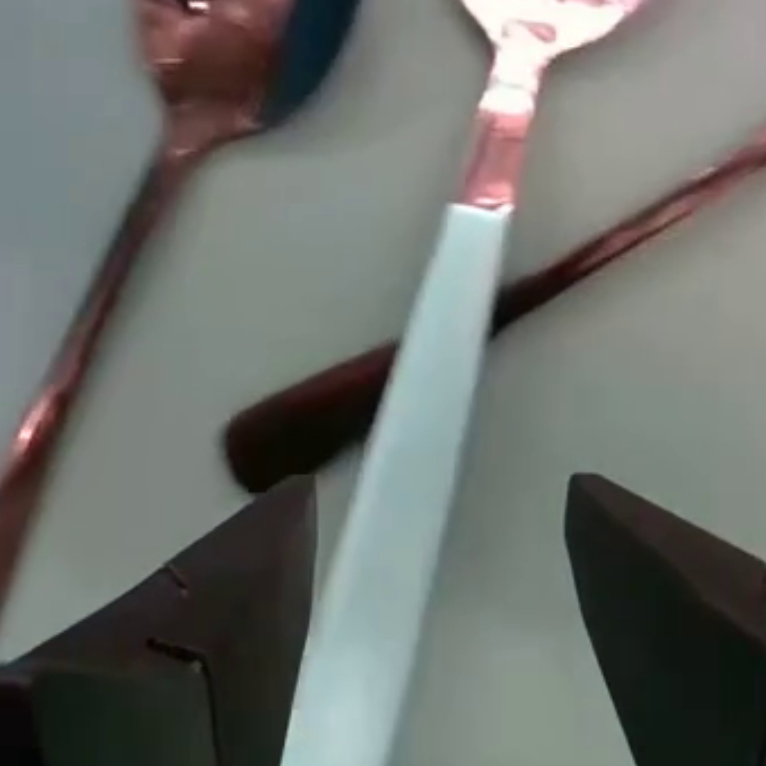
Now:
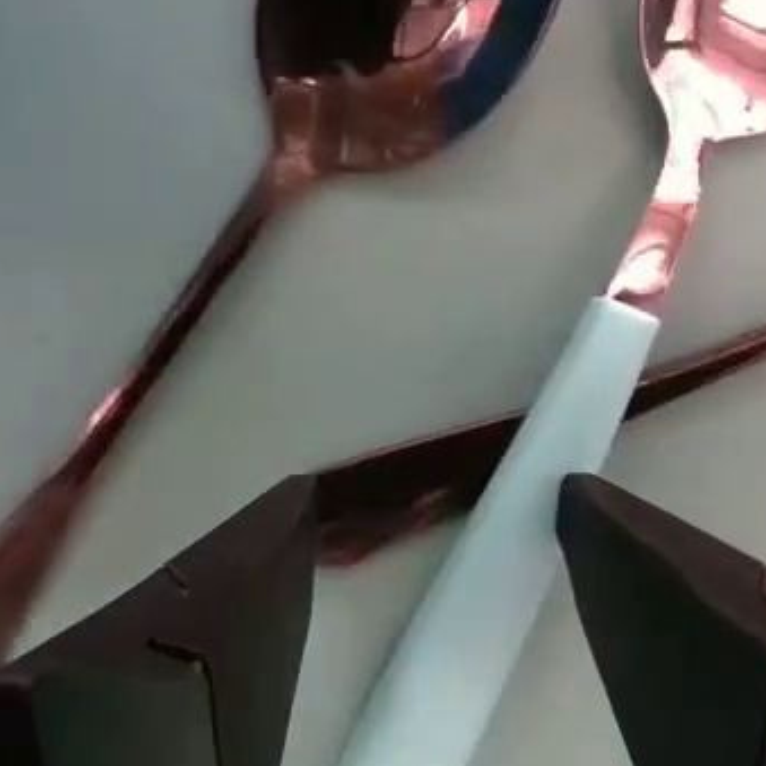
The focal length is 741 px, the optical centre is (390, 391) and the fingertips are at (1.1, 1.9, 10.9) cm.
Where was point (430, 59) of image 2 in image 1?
[267, 23]
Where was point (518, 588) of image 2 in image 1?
[420, 509]
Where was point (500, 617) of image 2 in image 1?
[408, 546]
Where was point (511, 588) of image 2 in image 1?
[413, 511]
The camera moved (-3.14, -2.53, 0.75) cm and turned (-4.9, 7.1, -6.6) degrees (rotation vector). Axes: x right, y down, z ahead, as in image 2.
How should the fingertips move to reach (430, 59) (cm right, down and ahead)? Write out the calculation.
Match in image 1: (267, 23)
Lens distortion: small
Without the rotation = (267, 23) rotated by (4.9, -7.1, 6.6) degrees = (213, -89)
Disparity in x = 213 − 430 = -217 px
Pixels from centre = 213 − 390 = -177 px
Depth = (focal length × move right − pixels from centre × move ahead) / disparity = (741 × (-3.14) − (-177) × 0.75) / (-217) = (-2326.74 − (-132.75)) / (-217) = -2193.99 / (-217) = 10.1 cm
Right of the camera = (x − centre x) × depth / focal length = (430 − 390) × 10.1 / 741 = 0.5 cm
Down from the camera = (y − centre y) × depth / focal length = (59 − 391) × 10.1 / 741 = -4.5 cm
Offset = (right, down, depth) − fingertips = (0.5, -4.5, 10.1) − (1.1, 1.9, 10.9) = (-0.6, -6.4, -0.8) cm
Between the fingers? no
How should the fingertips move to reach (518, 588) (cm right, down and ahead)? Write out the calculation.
Match in image 1: (420, 509)
Lens distortion: small
Without the rotation = (420, 509) rotated by (4.9, -7.1, 6.6) degrees = (318, 442)
Disparity in x = 318 − 518 = -200 px
Pixels from centre = 318 − 390 = -72 px
Depth = (focal length × move right − pixels from centre × move ahead) / disparity = (741 × (-3.14) − (-72) × 0.75) / (-200) = (-2326.74 − (-54)) / (-200) = -2272.74 / (-200) = 11.4 cm
Right of the camera = (x − centre x) × depth / focal length = (518 − 390) × 11.4 / 741 = 2.0 cm
Down from the camera = (y − centre y) × depth / focal length = (588 − 391) × 11.4 / 741 = 3.0 cm
Offset = (right, down, depth) − fingertips = (2.0, 3.0, 11.4) − (1.1, 1.9, 10.9) = (0.9, 1.1, 0.5) cm
Between the fingers? maybe
